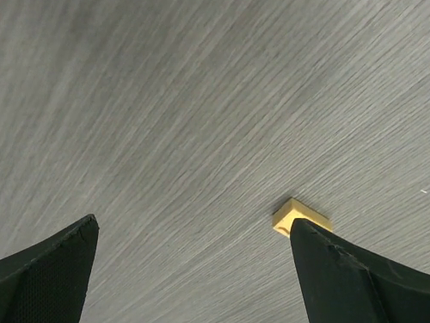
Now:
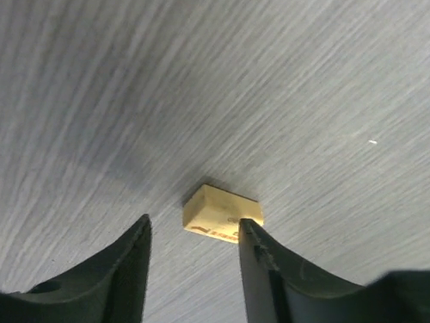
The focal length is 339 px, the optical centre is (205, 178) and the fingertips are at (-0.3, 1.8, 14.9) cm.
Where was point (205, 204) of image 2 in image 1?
[291, 211]
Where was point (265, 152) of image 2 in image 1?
[344, 185]
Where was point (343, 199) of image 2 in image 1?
[398, 236]
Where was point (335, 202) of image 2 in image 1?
[392, 238]
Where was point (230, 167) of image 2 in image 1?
[318, 192]
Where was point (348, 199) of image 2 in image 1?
[402, 237]
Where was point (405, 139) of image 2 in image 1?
out of view
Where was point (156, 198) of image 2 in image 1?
[260, 207]
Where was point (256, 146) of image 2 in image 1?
[339, 180]
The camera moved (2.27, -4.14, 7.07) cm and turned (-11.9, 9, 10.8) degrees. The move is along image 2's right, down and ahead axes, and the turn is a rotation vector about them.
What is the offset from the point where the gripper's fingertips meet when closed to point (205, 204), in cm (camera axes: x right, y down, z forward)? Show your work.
Same point in image 1: (291, 211)
Lens distortion: small
Corrected for the turn = (291, 211) rotated by (11.9, -9, -10.8) degrees = (234, 129)
Parallax in y = 129 − 204 = -75 px
Pixels from centre = 129 − 178 = -49 px
Depth = (focal length × move down − pixels from centre × move ahead) / parallax = (339 × (-4.14) − (-49) × 7.07) / (-75) = (-1403.46 − (-346.43)) / (-75) = -1057.03 / (-75) = 14.1 cm
Right of the camera = (x − centre x) × depth / focal length = (205 − 205) × 14.1 / 339 = 0.0 cm
Down from the camera = (y − centre y) × depth / focal length = (204 − 178) × 14.1 / 339 = 1.1 cm
From the fingertips = (right, down, depth) − fingertips = (0.0, 1.1, 14.1) − (-0.3, 1.8, 14.9) = (0.3, -0.7, -0.8) cm
Would closing now pinch that exact spot? maybe
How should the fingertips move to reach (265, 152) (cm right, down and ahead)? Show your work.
Same point in image 1: (344, 185)
Lens distortion: small
Corrected for the turn = (344, 185) rotated by (11.9, -9, -10.8) degrees = (280, 95)
Parallax in y = 95 − 152 = -57 px
Pixels from centre = 95 − 178 = -83 px
Depth = (focal length × move down − pixels from centre × move ahead) / parallax = (339 × (-4.14) − (-83) × 7.07) / (-57) = (-1403.46 − (-586.81)) / (-57) = -816.65 / (-57) = 14.3 cm
Right of the camera = (x − centre x) × depth / focal length = (265 − 205) × 14.3 / 339 = 2.5 cm
Down from the camera = (y − centre y) × depth / focal length = (152 − 178) × 14.3 / 339 = -1.1 cm
From the fingertips = (right, down, depth) − fingertips = (2.5, -1.1, 14.3) − (-0.3, 1.8, 14.9) = (2.8, -2.9, -0.6) cm
Would closing now pinch that exact spot? no
